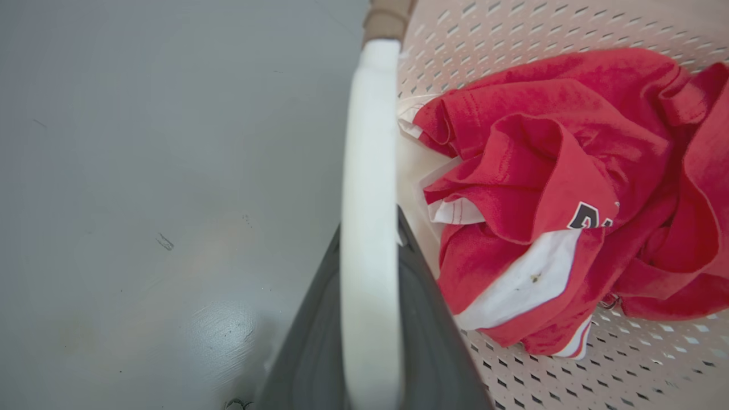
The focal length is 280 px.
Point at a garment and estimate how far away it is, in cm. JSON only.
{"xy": [578, 203], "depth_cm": 13.4}
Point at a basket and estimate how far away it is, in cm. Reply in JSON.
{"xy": [654, 366], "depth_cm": 16.4}
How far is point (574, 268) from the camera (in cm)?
15.2
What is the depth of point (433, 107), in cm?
16.0
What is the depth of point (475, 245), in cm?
15.3
